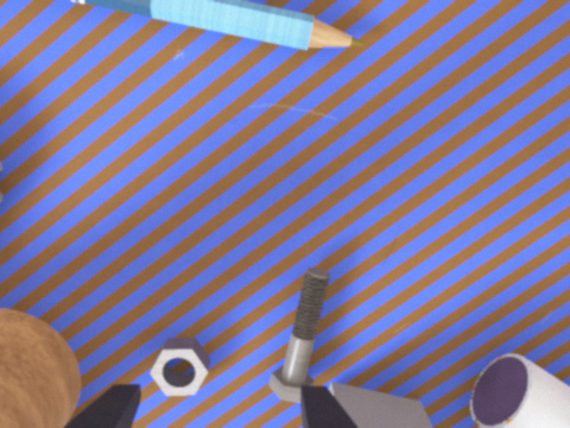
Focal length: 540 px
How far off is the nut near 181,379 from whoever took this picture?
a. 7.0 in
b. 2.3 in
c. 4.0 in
a.
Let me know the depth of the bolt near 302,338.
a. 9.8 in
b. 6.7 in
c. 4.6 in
b.
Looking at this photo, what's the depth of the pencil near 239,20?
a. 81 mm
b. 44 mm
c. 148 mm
c.
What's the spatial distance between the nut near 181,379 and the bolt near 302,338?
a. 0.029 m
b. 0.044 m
b.
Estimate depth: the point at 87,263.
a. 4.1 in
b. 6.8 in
b.
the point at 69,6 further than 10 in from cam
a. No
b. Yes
a.
